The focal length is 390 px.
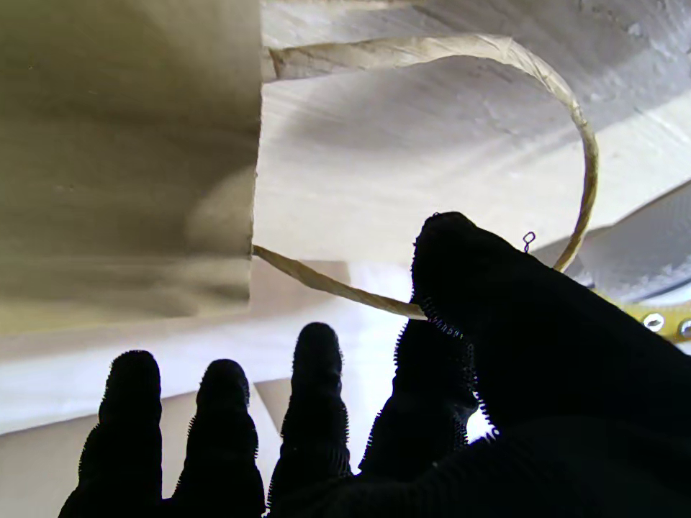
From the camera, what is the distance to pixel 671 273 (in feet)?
0.442

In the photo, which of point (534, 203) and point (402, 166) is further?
point (534, 203)

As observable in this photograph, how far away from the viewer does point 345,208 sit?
0.384 metres

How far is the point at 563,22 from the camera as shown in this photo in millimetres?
198

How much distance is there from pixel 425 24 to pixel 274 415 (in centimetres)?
39.1

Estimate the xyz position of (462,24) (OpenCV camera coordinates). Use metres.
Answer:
(0.053, -0.108, 0.186)

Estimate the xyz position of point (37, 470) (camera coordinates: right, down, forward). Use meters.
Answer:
(-0.241, 0.166, 0.285)

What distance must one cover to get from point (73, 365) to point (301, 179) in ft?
0.864

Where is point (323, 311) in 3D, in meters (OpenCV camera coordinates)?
(-0.031, 0.070, 0.524)

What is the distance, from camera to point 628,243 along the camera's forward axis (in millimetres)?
146

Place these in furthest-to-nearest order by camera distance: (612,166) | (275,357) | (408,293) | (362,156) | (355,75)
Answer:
(408,293)
(275,357)
(612,166)
(362,156)
(355,75)

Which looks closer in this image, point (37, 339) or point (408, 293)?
point (37, 339)

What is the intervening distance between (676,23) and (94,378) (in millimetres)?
473

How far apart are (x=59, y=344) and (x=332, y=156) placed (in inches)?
11.52

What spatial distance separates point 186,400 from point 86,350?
0.105m

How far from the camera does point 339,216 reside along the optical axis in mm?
400

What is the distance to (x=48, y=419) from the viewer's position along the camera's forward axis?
30.2 centimetres

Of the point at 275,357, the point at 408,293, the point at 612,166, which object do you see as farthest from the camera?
the point at 408,293

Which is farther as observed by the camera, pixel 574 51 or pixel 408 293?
pixel 408 293

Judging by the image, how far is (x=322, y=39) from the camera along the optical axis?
179 millimetres

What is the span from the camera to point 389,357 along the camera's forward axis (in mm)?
581

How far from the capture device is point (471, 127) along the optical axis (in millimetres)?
277

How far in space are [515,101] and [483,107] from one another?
1.9 centimetres
